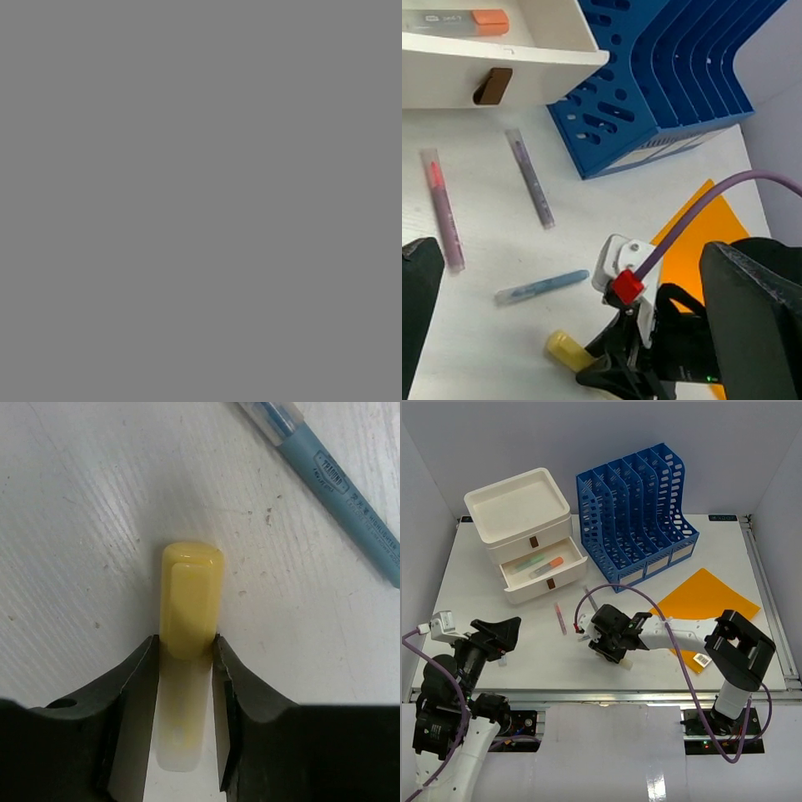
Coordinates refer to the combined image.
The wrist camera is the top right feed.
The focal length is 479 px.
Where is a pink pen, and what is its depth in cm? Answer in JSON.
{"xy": [443, 224], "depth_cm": 43.1}
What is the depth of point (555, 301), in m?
0.490
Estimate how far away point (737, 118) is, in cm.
70.4
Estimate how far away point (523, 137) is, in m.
0.558
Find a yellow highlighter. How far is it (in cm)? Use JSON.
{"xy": [561, 350], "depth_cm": 45.5}
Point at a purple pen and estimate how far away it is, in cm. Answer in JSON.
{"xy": [531, 180], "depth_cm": 53.1}
